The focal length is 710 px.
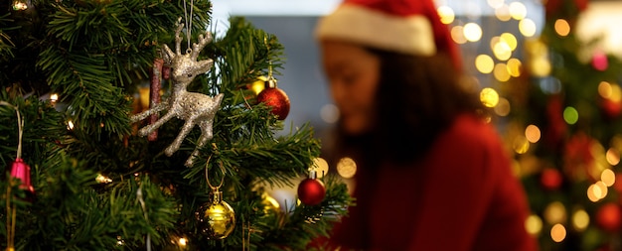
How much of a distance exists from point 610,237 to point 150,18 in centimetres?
222

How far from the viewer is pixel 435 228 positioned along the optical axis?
4.42ft

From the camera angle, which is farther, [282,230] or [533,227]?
[533,227]

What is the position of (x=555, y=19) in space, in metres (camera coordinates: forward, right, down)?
(2.46, 0.84, -0.37)

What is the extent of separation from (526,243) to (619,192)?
4.03 feet

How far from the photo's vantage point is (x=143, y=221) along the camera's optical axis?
0.53 meters

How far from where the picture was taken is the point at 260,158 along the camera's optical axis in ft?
2.22

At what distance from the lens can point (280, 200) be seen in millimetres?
2131

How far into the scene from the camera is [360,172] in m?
1.67

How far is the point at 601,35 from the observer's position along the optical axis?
2.44 metres

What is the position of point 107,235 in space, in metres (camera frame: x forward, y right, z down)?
(0.56, -0.16, 0.09)

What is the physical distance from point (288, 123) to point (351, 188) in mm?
1521

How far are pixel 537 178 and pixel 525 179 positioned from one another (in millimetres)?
43

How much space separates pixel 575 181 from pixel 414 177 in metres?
1.11

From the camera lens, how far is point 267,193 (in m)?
0.86

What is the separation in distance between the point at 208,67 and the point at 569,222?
206cm

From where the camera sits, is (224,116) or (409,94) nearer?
(224,116)

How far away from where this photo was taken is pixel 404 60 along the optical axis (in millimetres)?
1517

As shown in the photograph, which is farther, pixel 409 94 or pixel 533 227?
pixel 533 227

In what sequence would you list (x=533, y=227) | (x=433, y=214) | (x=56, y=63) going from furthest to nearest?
(x=533, y=227)
(x=433, y=214)
(x=56, y=63)

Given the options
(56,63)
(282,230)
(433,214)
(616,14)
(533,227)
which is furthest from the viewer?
(616,14)

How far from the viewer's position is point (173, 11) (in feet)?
2.08

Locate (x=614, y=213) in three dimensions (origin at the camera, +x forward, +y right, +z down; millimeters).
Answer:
(2381, 1014, 295)
